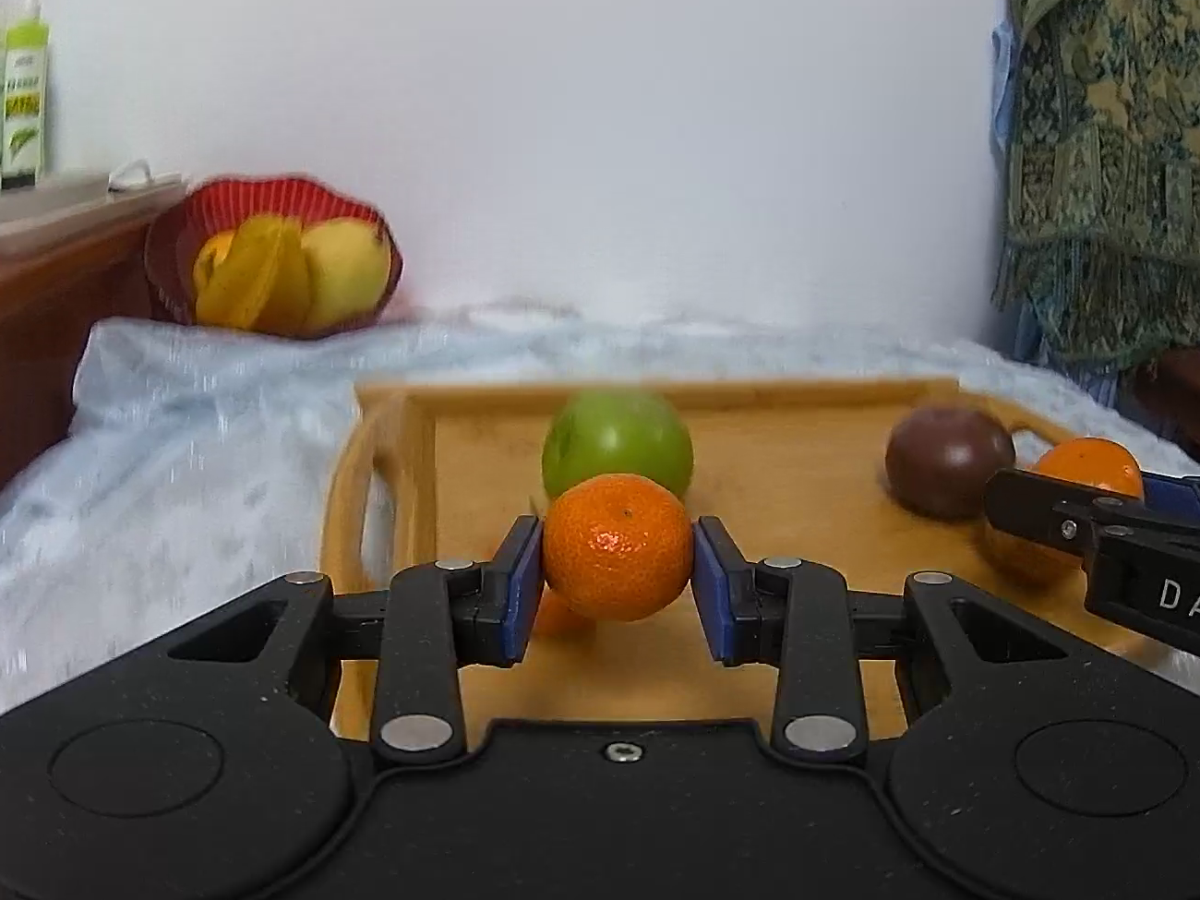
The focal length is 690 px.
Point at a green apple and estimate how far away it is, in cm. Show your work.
Location: (603, 428)
Edge pixels: (543, 444), (690, 442)
Size in the image = sqrt((690 - 543)**2 + (444 - 442)**2) = 147 px
Actual size ~ 5.6 cm
Depth = focal length * actual size / size in the image = 690 * 5.6 / 147 = 26.3 cm
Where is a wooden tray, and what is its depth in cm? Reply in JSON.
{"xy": [787, 457], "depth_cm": 35.5}
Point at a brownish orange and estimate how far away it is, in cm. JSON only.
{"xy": [618, 536], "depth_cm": 13.7}
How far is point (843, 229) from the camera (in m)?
0.75
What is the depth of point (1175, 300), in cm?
70.0
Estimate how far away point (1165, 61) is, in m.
0.65
